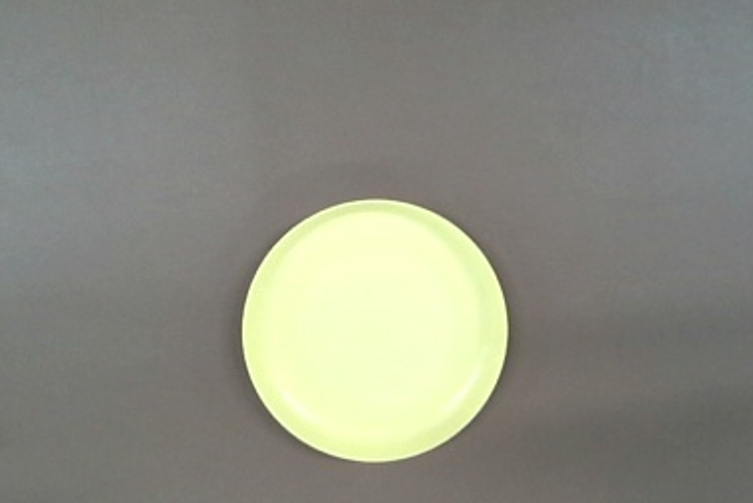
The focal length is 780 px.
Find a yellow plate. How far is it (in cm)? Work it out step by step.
Pixel: (375, 309)
Edges: (243, 331), (507, 331)
Span in pixels = 507 − 243 = 264 px
Physical span ≈ 18.5 cm
Depth = focal length × physical span ÷ span in pixels = 780 × 18.5 ÷ 264 = 54.7 cm
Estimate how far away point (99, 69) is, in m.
0.527
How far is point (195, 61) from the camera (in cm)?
52.8
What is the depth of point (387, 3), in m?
0.525
